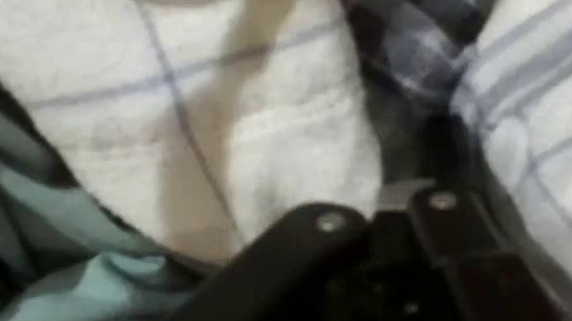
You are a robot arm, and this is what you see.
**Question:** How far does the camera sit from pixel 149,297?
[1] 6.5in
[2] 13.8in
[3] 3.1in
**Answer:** [1]

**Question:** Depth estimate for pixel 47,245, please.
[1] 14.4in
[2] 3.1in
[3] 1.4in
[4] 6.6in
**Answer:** [4]

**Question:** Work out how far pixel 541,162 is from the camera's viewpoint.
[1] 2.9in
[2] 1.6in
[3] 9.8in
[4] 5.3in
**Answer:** [4]

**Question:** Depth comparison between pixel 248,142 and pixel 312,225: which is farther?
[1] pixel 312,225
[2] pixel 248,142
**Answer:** [2]

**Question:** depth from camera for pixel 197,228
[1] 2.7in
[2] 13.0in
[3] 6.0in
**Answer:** [3]

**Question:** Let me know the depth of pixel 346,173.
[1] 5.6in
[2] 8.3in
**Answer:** [1]

